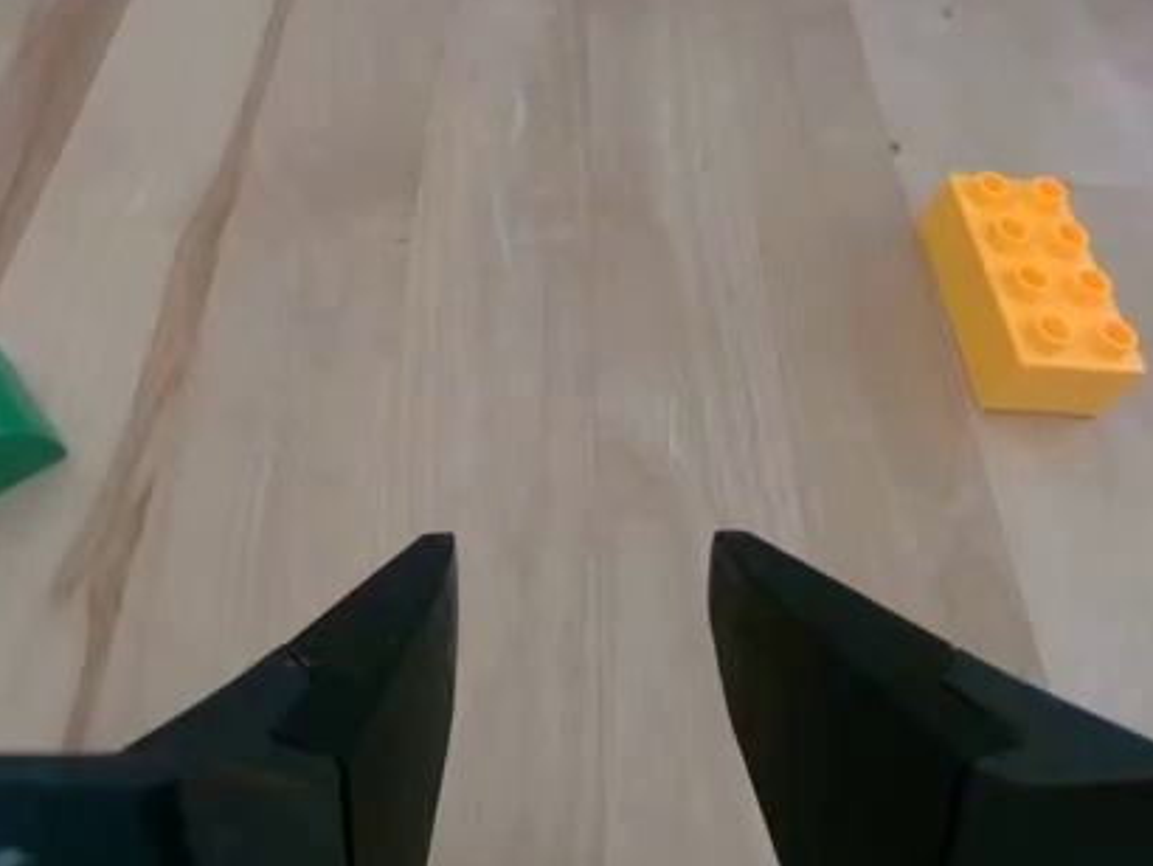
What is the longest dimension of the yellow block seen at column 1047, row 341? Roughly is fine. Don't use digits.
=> Six centimetres.
